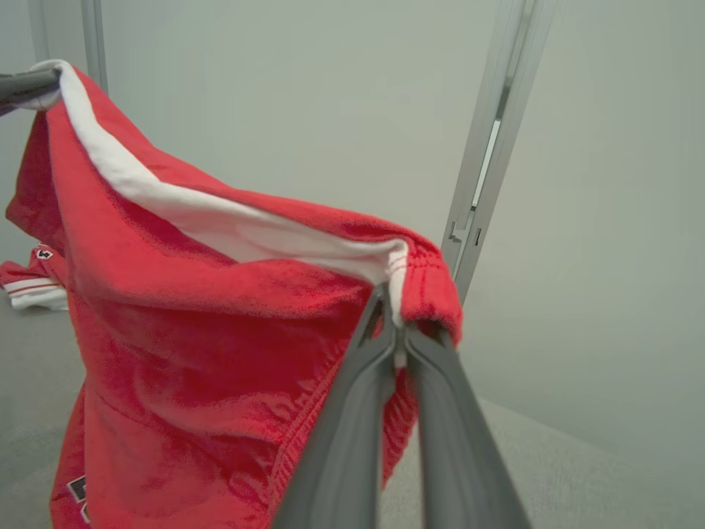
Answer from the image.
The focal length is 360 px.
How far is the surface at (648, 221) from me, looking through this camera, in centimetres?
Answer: Estimated at 41.2 centimetres.
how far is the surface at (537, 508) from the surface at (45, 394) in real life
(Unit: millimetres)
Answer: Around 440 millimetres.
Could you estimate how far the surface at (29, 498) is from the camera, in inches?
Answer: Maybe 10.2 inches.
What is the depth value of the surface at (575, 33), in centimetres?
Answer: About 38.9 centimetres from the camera.
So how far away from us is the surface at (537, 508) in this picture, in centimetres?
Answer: Somewhere near 28.8 centimetres.
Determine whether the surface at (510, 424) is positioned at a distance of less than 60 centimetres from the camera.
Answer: Yes
